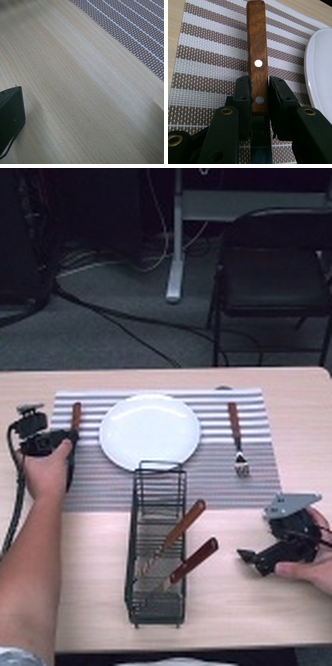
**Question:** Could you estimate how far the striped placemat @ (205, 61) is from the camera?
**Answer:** 11.3 centimetres

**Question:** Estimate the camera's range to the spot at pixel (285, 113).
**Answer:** 7.7 centimetres

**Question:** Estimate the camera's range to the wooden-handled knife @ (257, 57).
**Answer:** 9.8 centimetres

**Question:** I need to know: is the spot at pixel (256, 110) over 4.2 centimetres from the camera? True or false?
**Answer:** True

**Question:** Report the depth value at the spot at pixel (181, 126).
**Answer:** 8.8 centimetres

